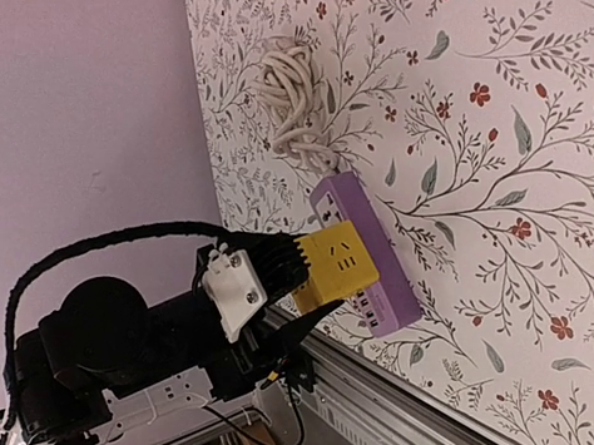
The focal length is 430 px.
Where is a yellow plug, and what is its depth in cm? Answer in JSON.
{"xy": [337, 266], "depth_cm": 36.1}
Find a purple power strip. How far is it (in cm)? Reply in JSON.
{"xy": [379, 286], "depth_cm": 37.9}
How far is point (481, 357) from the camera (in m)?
0.34
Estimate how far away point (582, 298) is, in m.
0.24
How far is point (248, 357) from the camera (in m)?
0.31
